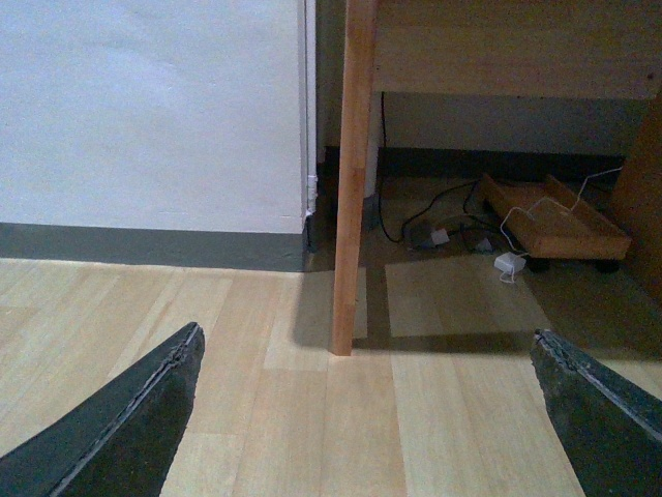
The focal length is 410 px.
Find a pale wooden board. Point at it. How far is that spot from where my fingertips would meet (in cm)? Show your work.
Where the fingertips would meet: pixel (366, 341), depth ≈ 10.2 cm
Pale wooden board: pixel (453, 295), depth ≈ 99.7 cm
Ahead = object depth − fingertip depth = 99.7 − 10.2 = 89.5 cm
Right of the fingertips ≈ 28.9 cm
Down from the fingertips ≈ 7.8 cm
Total distance = √(ahead² + right² + down²) = √(89.5² + 28.9² + 7.8²) = 94.4 cm
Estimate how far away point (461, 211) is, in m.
1.358
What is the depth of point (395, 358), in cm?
81.8
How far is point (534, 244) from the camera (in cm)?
106.9
